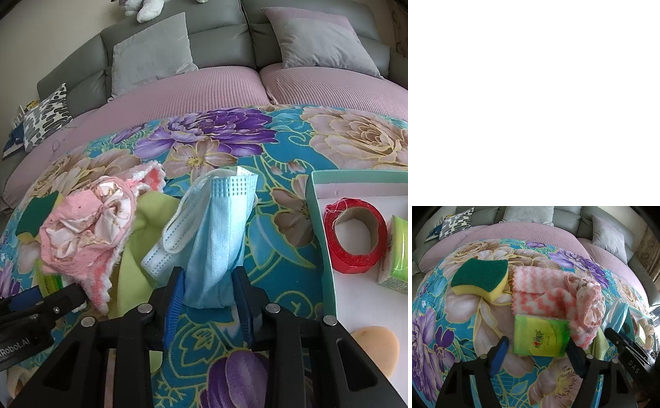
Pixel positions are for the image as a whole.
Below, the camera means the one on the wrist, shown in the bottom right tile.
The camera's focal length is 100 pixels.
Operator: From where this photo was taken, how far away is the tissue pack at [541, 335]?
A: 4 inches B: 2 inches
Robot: A: 4 inches
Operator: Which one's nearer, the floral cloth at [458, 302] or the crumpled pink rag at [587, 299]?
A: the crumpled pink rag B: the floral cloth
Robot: A: the crumpled pink rag
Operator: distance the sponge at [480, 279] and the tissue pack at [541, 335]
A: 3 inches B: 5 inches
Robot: B: 5 inches
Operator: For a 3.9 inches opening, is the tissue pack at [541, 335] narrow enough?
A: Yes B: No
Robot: A: Yes
